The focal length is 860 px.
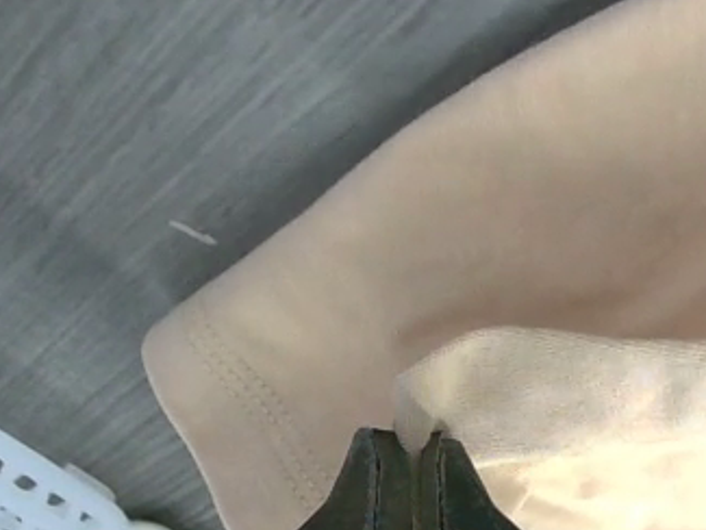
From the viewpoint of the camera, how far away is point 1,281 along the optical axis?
8.67 inches

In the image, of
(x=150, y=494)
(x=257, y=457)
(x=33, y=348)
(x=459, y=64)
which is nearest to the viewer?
(x=459, y=64)

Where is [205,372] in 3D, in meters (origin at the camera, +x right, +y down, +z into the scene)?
(-0.035, 0.026, 0.208)

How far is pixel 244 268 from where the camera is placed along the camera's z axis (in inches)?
7.92

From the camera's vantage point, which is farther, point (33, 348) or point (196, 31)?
point (33, 348)

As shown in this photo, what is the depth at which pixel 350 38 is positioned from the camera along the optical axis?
17.1cm

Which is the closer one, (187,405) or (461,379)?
(461,379)

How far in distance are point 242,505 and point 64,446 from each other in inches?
2.72

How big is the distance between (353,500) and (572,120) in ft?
0.31

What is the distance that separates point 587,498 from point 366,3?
0.13 metres

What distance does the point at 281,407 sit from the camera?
206 mm

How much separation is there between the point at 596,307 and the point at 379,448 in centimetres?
8.3

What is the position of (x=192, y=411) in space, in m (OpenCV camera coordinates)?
(-0.039, 0.036, 0.211)

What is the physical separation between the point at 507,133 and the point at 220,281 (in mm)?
78

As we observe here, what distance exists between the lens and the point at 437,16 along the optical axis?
16.5 cm

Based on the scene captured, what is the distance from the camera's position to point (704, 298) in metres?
0.18

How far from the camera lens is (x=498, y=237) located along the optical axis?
18.2 cm

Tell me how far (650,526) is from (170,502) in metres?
0.14

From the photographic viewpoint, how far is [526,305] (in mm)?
189

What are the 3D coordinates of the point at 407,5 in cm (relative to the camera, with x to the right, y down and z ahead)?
(1.1, -4.9, 16.5)

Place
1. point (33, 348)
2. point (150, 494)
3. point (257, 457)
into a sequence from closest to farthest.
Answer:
1. point (257, 457)
2. point (33, 348)
3. point (150, 494)

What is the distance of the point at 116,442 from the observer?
0.821 ft

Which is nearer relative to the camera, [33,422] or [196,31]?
[196,31]
